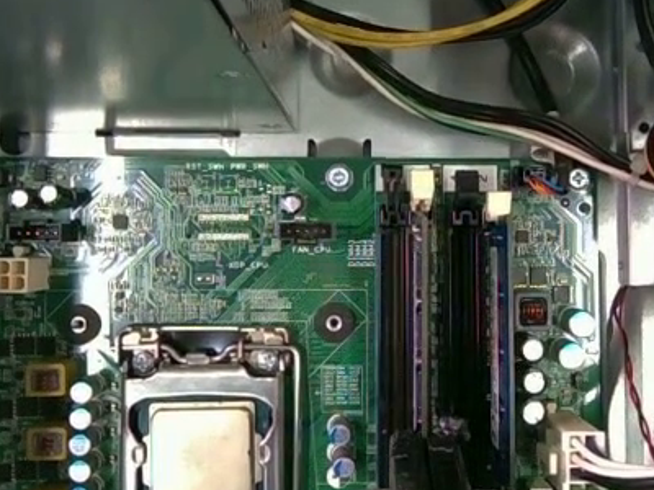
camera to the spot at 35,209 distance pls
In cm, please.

about 19.8 centimetres

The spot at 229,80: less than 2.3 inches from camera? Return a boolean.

false

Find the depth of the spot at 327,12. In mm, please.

about 179 millimetres

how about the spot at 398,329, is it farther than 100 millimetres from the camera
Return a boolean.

true

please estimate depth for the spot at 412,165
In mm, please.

about 195 millimetres

